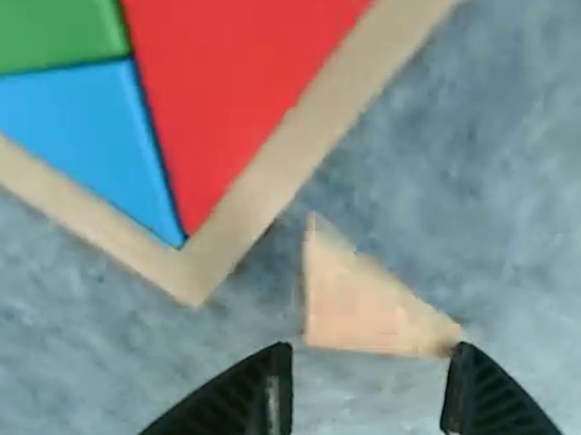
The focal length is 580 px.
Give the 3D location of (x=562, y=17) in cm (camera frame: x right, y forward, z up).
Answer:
(4.3, 9.2, 3.2)

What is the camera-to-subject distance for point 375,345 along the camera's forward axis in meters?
0.122

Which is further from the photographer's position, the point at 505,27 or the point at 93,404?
the point at 93,404

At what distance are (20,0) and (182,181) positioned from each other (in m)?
0.036

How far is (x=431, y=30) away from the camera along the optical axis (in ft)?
0.315

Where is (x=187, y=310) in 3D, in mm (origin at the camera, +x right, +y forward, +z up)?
(-23, 129, -21)

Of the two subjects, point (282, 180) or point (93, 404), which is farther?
point (93, 404)

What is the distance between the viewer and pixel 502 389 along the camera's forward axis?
10.2 cm

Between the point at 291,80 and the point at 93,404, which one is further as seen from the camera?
the point at 93,404

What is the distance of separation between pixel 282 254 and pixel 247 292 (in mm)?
12

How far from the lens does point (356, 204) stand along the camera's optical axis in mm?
112

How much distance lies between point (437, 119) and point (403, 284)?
3.5cm

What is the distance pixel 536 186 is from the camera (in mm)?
104

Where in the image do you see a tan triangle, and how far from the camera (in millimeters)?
(354, 303), 120 millimeters

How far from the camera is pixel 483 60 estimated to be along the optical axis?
9.7cm

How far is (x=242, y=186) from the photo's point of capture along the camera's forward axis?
105mm

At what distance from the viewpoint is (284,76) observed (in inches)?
3.72
